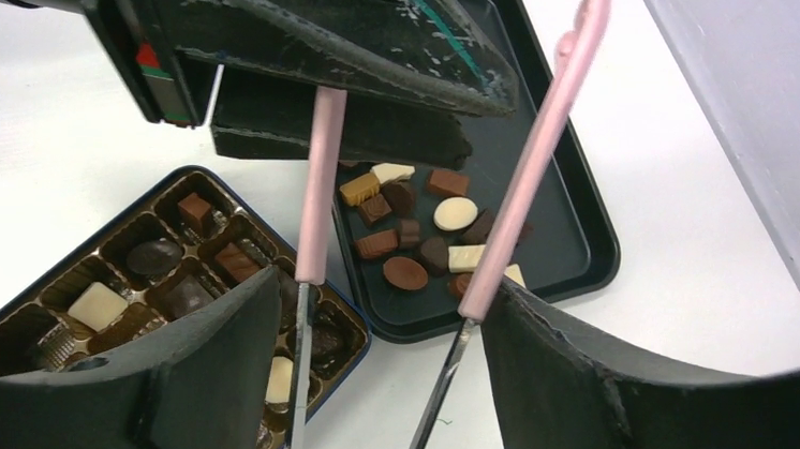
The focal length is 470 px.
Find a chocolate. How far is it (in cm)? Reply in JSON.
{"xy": [433, 249], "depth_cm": 38.1}
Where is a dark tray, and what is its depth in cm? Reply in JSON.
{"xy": [566, 255], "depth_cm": 42.1}
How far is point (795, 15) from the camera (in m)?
0.429
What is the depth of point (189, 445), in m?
0.078
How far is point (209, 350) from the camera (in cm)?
8.7
